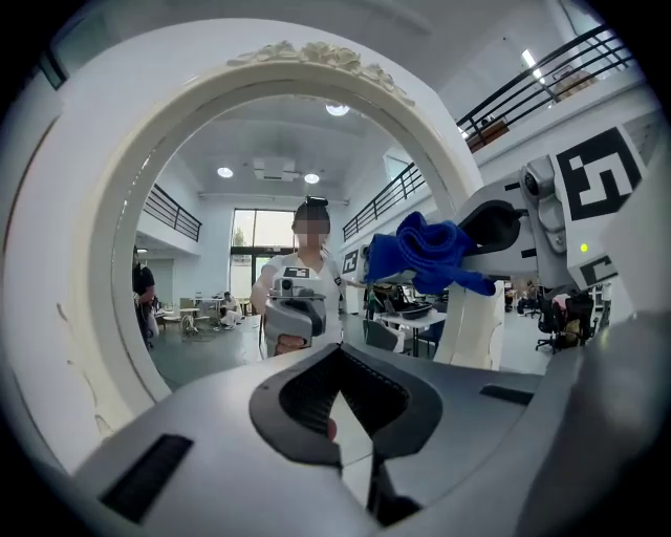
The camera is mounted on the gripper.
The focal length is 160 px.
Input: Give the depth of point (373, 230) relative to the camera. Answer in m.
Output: Approximately 4.58 m.
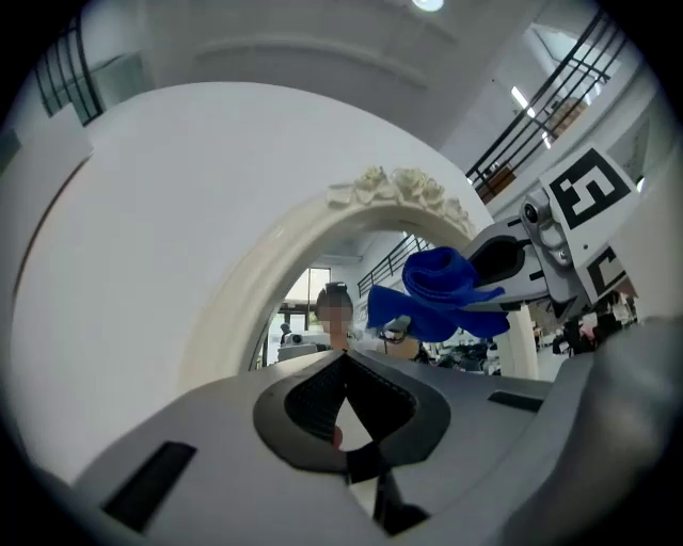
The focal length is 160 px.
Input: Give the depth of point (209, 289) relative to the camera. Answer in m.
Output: Approximately 0.11 m.
